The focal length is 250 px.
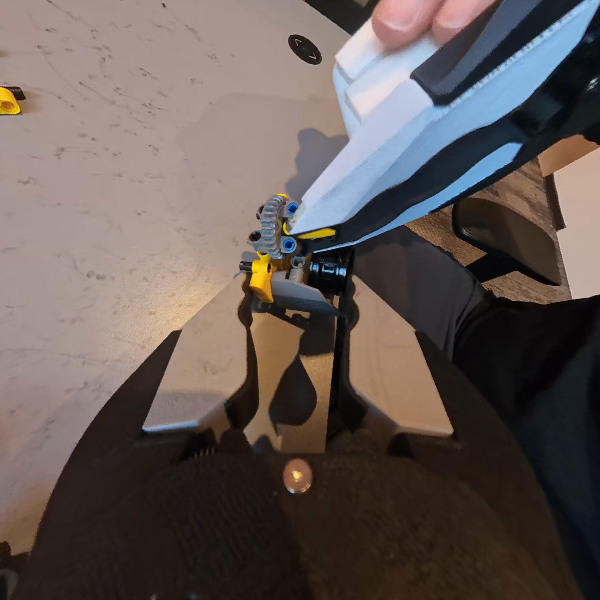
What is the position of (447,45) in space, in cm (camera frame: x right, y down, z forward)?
(4.0, -6.9, 6.8)

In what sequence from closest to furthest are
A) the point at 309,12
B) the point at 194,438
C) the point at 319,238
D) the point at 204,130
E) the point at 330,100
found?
the point at 194,438
the point at 319,238
the point at 204,130
the point at 330,100
the point at 309,12

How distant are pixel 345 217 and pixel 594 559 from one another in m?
0.305

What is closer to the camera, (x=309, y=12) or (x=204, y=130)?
(x=204, y=130)

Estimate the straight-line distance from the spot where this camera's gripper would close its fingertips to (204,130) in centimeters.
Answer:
12.1

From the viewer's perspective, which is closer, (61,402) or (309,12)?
(61,402)

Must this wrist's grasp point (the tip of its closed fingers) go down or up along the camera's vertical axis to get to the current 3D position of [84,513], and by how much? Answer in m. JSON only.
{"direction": "down", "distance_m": 0.056}

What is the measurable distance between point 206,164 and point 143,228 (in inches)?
2.41

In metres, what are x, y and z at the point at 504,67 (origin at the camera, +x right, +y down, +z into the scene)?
(0.054, -0.062, 0.067)

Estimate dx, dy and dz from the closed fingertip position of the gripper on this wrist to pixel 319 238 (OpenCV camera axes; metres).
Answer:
(0.010, -0.015, -0.028)

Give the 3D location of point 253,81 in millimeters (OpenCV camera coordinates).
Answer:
(-37, -176, 203)

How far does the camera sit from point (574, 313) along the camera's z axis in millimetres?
274

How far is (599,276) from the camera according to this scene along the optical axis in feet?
5.387

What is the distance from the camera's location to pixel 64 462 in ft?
0.330

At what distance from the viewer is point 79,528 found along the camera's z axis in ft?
0.151

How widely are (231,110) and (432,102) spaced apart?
0.167 meters

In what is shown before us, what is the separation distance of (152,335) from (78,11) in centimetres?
21.2

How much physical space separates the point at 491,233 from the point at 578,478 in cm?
30.1

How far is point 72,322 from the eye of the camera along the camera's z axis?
4.49 inches

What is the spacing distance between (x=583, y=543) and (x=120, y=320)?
1.152ft

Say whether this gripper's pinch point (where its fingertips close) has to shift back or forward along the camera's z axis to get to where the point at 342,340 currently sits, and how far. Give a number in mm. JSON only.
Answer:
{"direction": "forward", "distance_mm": 24}

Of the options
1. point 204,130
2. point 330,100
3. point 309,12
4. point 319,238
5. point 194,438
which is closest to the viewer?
point 194,438

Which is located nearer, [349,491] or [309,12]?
[349,491]

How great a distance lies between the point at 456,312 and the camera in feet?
1.169

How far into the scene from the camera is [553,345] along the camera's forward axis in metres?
0.257

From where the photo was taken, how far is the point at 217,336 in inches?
3.51

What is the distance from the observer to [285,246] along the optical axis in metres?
0.119
